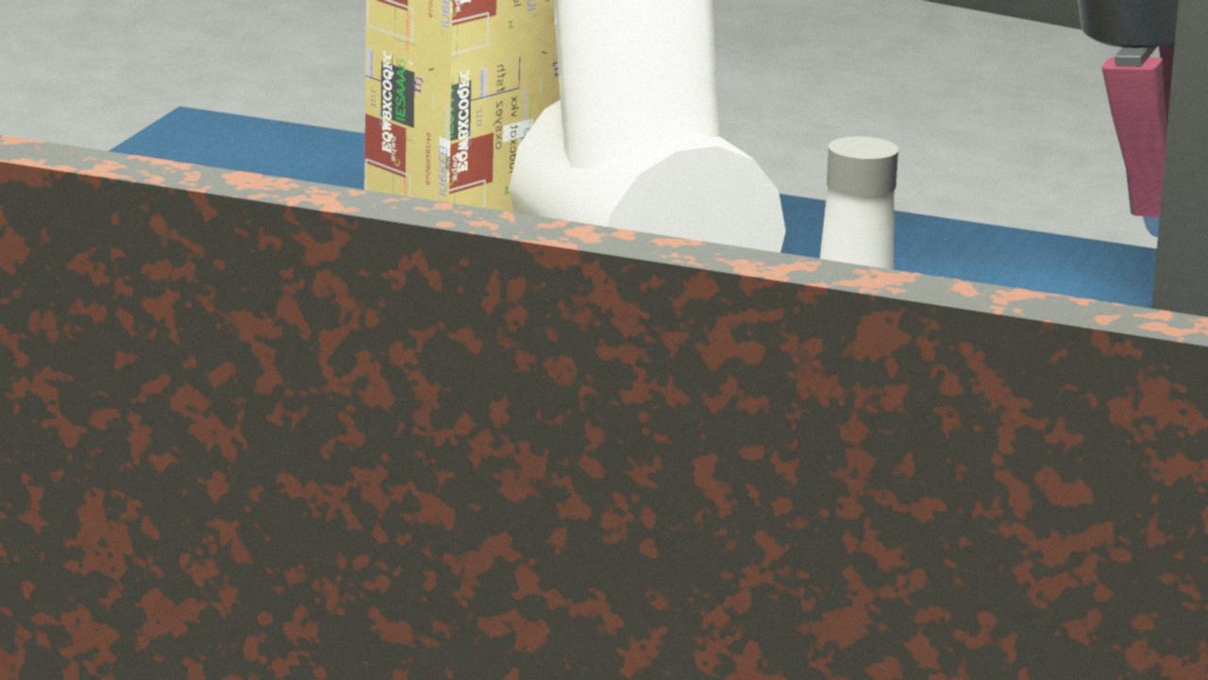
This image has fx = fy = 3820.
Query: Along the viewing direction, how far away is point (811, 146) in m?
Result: 4.35 meters
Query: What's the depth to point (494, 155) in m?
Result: 1.93 meters
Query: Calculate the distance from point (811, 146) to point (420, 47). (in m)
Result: 2.47 meters
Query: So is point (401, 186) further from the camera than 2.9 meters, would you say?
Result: no
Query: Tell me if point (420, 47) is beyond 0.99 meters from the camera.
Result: yes
